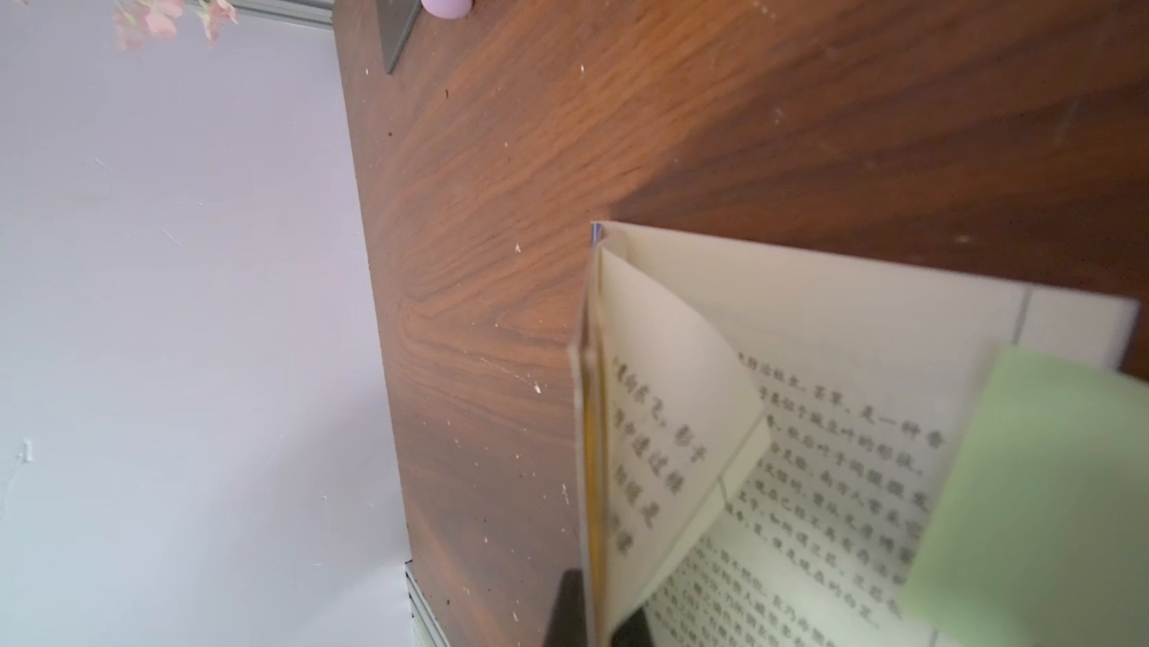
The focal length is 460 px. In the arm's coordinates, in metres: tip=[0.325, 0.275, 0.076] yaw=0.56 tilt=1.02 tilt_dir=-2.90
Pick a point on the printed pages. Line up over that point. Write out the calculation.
Printed pages: at (793, 491)
Where the gripper would land: (747, 502)
Error right in the picture ≈ 0.011 m
Error up in the picture ≈ 0.008 m
Picture right, in the arm's axes = (cos(yaw), sin(yaw)) = (cos(0.56), sin(0.56)) = (0.847, 0.531)
Picture up, in the arm's axes = (-sin(yaw), cos(yaw)) = (-0.531, 0.847)
Move = error right × picture right + error up × picture up = 0.011 × (0.847, 0.531) + 0.008 × (-0.531, 0.847) = (0.005, 0.013) m
New position = tip + move = (0.325, 0.275) + (0.005, 0.013) = (0.330, 0.288) m
Length of the move = √(0.005² + 0.013²) = 0.014 m
Lined up already (within 0.02 m)? 0.014 < 0.02, so yes
